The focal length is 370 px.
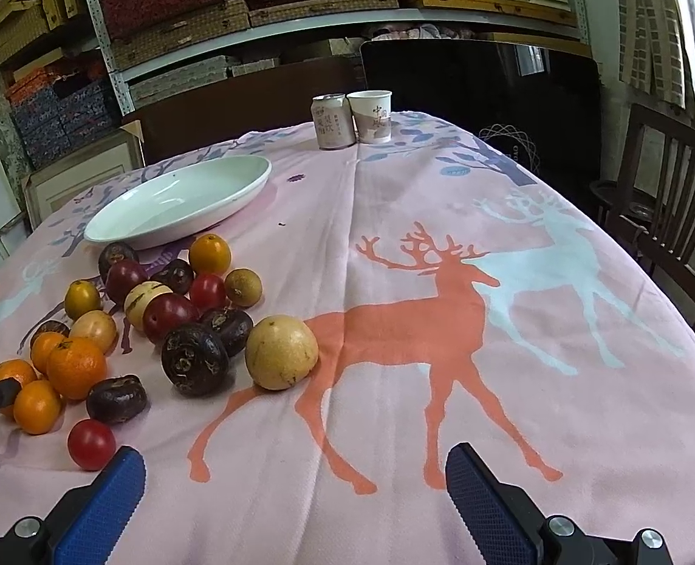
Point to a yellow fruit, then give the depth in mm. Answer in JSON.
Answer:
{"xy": [282, 353], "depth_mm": 189}

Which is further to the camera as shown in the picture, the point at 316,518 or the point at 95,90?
the point at 95,90

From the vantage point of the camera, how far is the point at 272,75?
1.209 m

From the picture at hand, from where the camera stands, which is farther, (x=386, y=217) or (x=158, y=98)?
(x=158, y=98)

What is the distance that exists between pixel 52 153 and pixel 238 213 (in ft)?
5.141

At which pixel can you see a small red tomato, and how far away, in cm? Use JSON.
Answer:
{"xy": [90, 444], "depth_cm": 15.0}

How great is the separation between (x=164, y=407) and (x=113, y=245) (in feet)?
0.716

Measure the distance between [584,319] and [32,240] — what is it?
838 mm

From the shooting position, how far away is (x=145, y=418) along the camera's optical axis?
0.189m

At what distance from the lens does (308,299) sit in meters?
0.266

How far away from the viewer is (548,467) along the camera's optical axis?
0.448 ft

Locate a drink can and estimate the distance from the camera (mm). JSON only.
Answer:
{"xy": [333, 121], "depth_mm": 573}

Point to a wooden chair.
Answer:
(684, 215)

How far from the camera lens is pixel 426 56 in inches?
44.19

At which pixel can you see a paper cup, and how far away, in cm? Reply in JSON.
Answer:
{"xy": [372, 116], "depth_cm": 56.3}

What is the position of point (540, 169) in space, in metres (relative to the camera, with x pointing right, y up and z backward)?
(0.773, 0.471, -1.311)

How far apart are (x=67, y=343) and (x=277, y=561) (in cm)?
20.3

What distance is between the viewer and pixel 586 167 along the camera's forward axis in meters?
1.287

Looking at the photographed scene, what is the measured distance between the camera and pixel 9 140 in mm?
1111

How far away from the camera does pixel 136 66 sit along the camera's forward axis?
110.9 centimetres

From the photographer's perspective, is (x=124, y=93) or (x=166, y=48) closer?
(x=166, y=48)

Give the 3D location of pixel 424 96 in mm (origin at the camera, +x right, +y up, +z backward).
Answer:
(287, 661, -1194)
